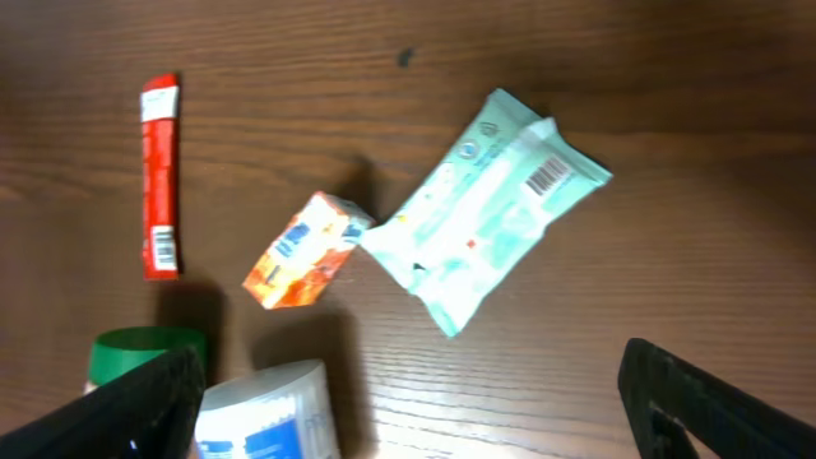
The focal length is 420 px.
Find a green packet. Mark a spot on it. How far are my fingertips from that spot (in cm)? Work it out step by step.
Where the fingertips would meet: at (403, 379), depth ≈ 9.5 cm
Green packet: at (511, 177), depth ≈ 23.8 cm
Forward = object depth - fingertip depth = 23.8 - 9.5 = 14.3 cm
Right of the fingertips ≈ 6.2 cm
Down from the fingertips ≈ -6.4 cm
Total distance = √(forward² + right² + down²) = √(14.3² + 6.2² + (-6.4)²) = 16.8 cm
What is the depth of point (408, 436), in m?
0.269
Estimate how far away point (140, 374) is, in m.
0.079
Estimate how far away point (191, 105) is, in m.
0.319
